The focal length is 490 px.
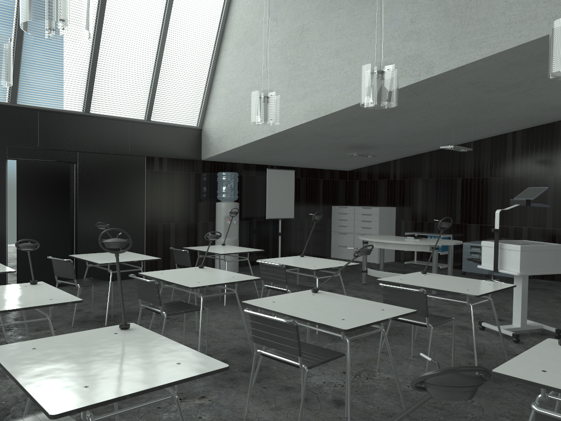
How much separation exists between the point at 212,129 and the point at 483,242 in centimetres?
500

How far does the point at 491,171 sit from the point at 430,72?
4234mm

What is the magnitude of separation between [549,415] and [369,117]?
5.60m

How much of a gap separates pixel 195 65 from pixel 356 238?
4.86 meters

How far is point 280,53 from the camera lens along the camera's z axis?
712cm

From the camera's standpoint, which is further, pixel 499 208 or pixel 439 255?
pixel 439 255

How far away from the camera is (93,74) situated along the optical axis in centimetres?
708

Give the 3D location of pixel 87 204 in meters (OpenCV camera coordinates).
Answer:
(-2.89, -0.09, 7.27)

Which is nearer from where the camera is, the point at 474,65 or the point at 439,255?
the point at 474,65

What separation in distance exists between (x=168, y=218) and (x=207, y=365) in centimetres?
638

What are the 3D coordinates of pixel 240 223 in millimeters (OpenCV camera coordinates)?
(-754, 255, 9224)

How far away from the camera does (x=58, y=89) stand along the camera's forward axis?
6.90 m

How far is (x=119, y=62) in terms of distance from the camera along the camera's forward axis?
287 inches

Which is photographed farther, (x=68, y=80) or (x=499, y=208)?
(x=499, y=208)

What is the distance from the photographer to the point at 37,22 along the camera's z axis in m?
2.79

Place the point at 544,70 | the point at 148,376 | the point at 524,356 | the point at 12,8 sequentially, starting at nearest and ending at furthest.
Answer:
1. the point at 148,376
2. the point at 524,356
3. the point at 544,70
4. the point at 12,8

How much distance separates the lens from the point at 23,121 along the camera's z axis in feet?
21.8

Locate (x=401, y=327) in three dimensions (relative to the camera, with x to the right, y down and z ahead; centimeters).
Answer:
(127, 123, 510)

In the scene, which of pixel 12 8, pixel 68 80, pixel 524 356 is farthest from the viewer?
pixel 68 80

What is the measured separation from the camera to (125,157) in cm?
765

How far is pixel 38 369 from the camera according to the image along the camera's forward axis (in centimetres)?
194

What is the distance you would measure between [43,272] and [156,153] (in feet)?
8.28

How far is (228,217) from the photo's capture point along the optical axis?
849 cm
